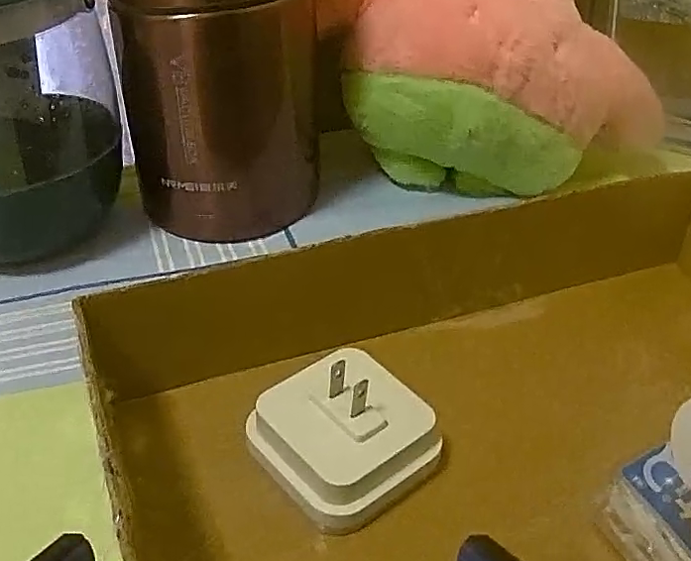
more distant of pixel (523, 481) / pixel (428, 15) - pixel (428, 15)
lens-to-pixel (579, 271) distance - 38.3 cm
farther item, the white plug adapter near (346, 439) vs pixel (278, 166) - pixel (278, 166)
